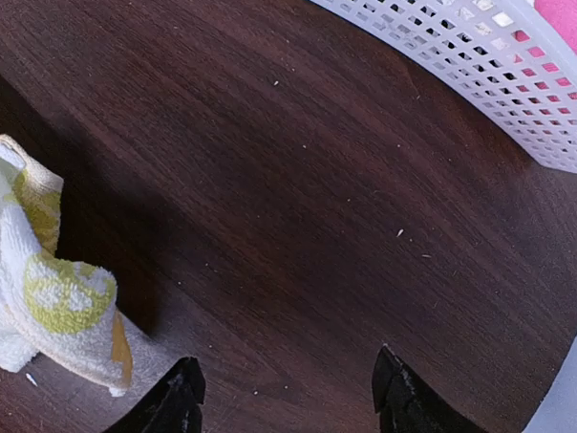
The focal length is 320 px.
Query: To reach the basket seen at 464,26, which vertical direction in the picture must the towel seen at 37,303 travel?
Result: up
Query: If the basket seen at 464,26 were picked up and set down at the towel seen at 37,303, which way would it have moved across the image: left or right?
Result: left
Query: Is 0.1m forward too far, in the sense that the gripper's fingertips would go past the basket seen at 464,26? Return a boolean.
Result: true
